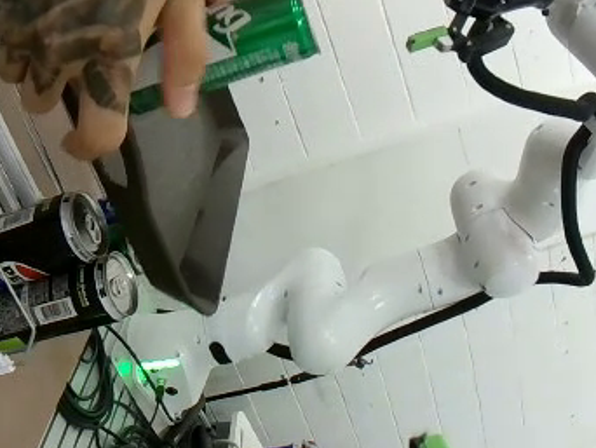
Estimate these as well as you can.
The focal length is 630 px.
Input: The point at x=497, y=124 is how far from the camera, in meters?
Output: 1.989
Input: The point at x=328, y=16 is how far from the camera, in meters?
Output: 1.900
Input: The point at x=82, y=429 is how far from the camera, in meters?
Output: 0.852
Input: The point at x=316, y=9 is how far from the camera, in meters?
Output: 1.892
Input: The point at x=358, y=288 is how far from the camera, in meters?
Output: 1.035
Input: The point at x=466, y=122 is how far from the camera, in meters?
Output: 1.993
